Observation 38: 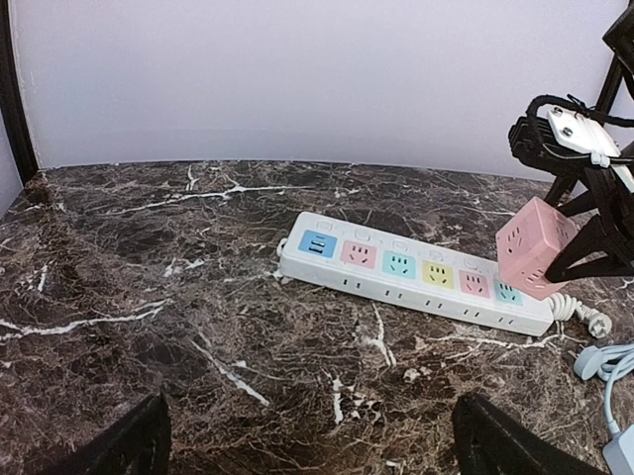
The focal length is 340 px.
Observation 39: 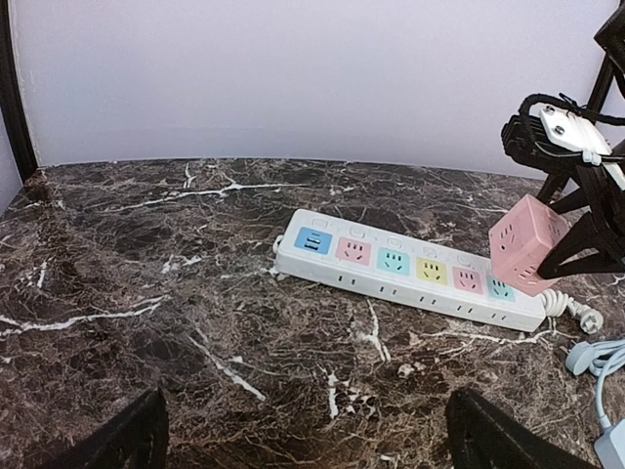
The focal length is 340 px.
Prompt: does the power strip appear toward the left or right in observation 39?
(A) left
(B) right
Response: (B)

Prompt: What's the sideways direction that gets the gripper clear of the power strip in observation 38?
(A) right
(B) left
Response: (B)

